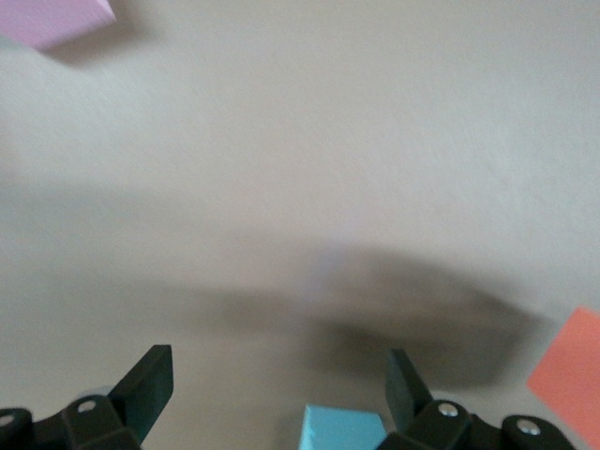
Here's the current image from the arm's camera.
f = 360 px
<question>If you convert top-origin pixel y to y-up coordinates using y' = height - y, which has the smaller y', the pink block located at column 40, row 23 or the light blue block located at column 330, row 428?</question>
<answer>the light blue block</answer>
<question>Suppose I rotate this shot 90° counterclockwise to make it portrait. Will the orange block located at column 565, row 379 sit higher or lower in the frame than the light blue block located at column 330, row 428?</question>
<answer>higher</answer>
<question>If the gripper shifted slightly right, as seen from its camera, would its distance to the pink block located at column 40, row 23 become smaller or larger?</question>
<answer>larger</answer>
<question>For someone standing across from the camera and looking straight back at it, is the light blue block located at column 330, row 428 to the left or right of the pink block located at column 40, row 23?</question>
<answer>left</answer>
